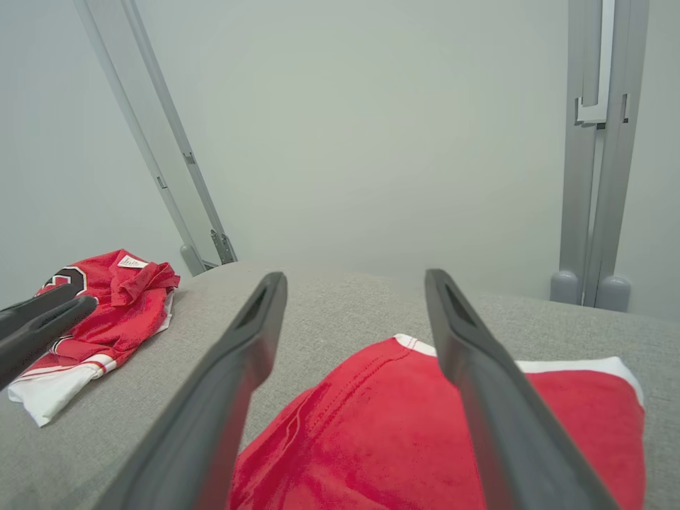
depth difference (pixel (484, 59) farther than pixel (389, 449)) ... 322 millimetres
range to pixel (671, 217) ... 436 millimetres
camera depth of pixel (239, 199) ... 1009 millimetres
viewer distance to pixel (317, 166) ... 767 millimetres
